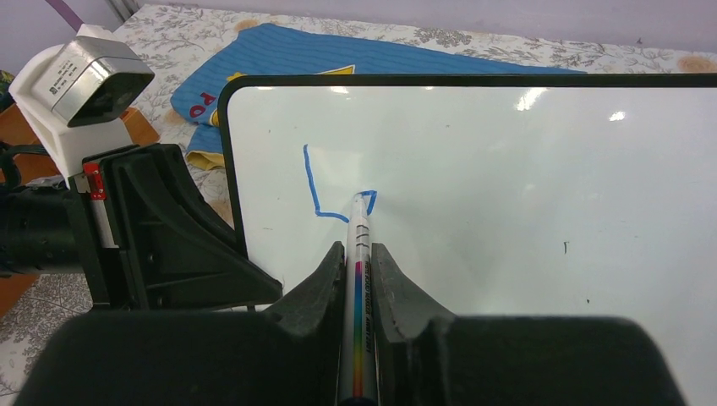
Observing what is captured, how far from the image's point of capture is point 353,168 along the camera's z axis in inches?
7.69

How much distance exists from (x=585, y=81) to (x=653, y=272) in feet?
0.320

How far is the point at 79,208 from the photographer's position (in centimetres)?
19.3

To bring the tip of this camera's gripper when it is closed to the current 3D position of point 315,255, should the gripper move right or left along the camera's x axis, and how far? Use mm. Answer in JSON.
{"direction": "left", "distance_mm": 27}

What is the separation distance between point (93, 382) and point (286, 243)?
198mm

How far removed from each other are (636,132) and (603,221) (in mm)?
42

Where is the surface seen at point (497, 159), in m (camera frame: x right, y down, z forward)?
(0.065, -0.023, 0.175)

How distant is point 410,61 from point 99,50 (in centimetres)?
36.2

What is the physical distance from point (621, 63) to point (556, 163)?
38.6 cm

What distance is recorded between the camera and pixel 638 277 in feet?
0.579

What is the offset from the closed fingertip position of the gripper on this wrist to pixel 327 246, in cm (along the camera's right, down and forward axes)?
(-2.0, 0.5, 7.0)

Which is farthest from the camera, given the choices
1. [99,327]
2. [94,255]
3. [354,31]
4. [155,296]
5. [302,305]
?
[354,31]

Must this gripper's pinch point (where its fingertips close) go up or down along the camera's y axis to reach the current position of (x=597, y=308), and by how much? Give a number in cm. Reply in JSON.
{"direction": "down", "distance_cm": 3.4}

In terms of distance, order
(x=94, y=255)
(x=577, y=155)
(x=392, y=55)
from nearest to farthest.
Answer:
(x=577, y=155), (x=94, y=255), (x=392, y=55)

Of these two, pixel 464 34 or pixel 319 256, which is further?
pixel 464 34

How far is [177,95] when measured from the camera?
454mm

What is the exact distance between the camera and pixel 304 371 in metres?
0.051

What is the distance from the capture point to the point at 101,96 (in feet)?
0.614

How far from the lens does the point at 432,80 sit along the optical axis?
0.572 ft

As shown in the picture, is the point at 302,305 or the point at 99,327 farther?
the point at 302,305

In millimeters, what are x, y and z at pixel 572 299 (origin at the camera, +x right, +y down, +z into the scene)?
(109, 48, 188)

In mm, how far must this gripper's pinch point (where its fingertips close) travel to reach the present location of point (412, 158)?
61

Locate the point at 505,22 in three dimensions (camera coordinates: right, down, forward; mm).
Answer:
(194, -250, 492)

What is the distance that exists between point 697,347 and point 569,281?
0.068m

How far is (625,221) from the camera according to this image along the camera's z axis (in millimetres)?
171

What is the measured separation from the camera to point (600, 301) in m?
0.184
